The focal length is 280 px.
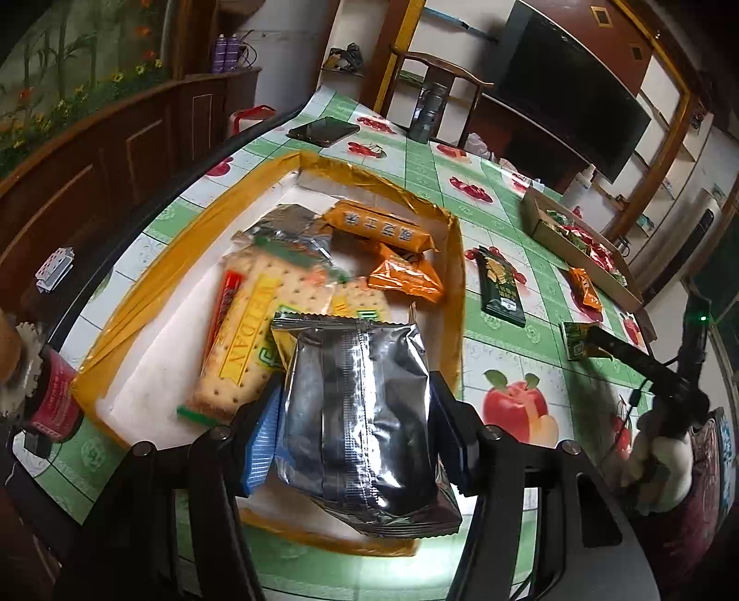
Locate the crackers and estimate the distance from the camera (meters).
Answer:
[249, 334], 0.134 meters

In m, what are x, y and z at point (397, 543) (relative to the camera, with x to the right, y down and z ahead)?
(0.023, 0.129, 0.111)

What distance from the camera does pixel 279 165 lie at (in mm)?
243

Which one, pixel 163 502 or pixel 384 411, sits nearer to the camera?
pixel 163 502

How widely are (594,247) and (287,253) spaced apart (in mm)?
659

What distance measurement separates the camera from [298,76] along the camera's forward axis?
1237 mm

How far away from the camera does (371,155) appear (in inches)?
16.75

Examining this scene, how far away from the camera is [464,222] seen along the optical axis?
0.355m

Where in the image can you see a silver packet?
(365, 425)

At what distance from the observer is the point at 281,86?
128.0 centimetres

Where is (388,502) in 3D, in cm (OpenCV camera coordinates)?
(1.1, 6.7, 7.8)

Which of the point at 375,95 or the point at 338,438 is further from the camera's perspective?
the point at 375,95

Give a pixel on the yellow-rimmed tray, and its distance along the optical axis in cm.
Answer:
(454, 258), 23.7 cm

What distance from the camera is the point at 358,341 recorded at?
11.0 cm

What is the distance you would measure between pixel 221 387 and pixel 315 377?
1.95 inches

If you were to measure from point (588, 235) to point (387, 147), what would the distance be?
501mm

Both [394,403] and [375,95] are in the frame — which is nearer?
[394,403]

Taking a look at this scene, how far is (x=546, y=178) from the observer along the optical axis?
59.03 inches

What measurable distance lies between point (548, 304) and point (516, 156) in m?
1.671

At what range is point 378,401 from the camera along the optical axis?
96mm
